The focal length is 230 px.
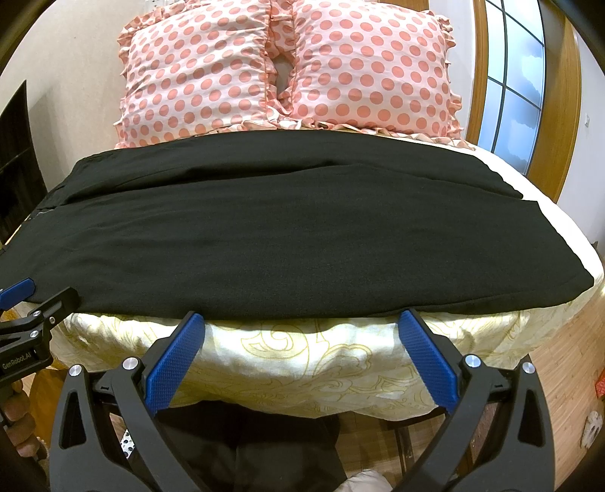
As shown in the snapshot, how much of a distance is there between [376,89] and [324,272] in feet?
1.467

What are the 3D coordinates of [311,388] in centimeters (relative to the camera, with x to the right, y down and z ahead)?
(0.5, 8.0, 11.6)

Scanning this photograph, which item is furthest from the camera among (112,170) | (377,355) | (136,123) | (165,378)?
(136,123)

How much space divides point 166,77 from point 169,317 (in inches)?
22.58

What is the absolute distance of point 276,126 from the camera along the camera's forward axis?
16.70 inches

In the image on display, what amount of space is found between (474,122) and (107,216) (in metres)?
0.989

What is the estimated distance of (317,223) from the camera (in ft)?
0.560

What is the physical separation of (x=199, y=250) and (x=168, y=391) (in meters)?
0.104

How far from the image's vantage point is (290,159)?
25.2 centimetres

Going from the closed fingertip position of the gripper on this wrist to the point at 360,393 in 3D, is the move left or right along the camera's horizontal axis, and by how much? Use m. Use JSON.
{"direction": "right", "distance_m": 0.034}

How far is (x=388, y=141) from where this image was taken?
331 millimetres

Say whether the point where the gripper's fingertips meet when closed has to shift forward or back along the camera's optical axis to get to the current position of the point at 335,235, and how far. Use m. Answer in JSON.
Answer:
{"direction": "forward", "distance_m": 0.030}

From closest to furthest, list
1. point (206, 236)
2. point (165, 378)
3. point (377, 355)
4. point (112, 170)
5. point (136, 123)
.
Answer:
point (165, 378)
point (377, 355)
point (206, 236)
point (112, 170)
point (136, 123)

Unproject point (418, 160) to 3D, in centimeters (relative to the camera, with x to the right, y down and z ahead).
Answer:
(15.8, -11.8, 27.6)

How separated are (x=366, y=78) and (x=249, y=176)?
1.162 ft

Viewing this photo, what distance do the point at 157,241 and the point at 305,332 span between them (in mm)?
132

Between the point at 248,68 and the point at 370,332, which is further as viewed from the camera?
the point at 248,68

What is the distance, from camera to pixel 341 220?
0.172m

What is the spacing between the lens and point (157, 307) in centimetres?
11.7

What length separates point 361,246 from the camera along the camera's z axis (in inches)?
5.86

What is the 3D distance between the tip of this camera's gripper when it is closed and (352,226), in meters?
0.073

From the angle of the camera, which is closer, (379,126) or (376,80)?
(376,80)

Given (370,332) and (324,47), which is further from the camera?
(324,47)

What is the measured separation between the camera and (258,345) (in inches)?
4.33

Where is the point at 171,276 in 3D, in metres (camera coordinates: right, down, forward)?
(-0.083, 0.018, 0.133)

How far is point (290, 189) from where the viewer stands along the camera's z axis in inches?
8.24

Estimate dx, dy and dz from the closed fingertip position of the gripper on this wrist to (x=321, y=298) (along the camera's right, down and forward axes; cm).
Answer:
(0.9, -1.0, -1.1)
